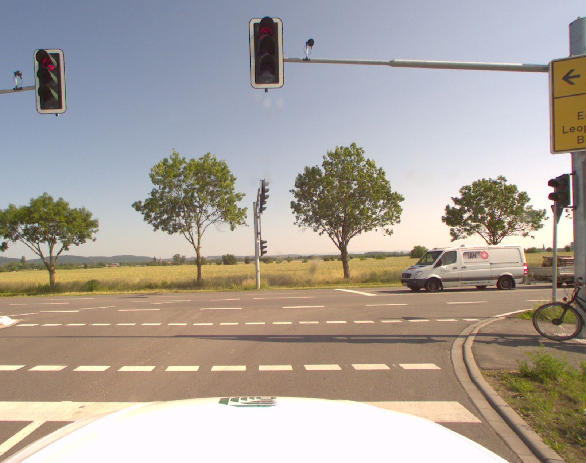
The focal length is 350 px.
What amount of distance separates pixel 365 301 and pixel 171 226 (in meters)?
26.0

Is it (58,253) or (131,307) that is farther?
(58,253)

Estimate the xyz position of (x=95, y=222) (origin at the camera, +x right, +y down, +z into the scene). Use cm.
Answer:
(-2026, -100, 3382)

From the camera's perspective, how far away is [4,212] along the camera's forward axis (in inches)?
1113

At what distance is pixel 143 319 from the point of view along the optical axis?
9.59 metres

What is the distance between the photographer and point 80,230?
31.7 m

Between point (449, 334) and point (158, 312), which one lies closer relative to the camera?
point (449, 334)

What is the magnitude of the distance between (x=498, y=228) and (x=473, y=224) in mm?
3142

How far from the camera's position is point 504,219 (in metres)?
39.7

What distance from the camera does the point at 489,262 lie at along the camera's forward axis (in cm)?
1922

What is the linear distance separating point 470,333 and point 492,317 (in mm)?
2655

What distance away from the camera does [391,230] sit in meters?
35.3

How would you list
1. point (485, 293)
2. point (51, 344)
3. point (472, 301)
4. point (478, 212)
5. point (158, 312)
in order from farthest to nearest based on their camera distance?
point (478, 212) > point (485, 293) > point (472, 301) > point (158, 312) > point (51, 344)

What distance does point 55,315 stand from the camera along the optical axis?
10.6 meters

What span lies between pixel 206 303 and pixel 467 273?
42.9ft

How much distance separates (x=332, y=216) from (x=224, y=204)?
32.9 feet

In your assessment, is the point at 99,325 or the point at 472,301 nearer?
the point at 99,325

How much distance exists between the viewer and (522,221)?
122 ft

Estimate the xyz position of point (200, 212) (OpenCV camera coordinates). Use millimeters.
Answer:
(-8855, -1776, 32778)

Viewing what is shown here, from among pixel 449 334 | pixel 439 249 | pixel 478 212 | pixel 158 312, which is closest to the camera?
pixel 449 334

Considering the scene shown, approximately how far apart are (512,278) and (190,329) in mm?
17790

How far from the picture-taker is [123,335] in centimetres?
723

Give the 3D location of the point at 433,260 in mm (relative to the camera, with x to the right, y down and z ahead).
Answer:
(7464, 1640, 20505)
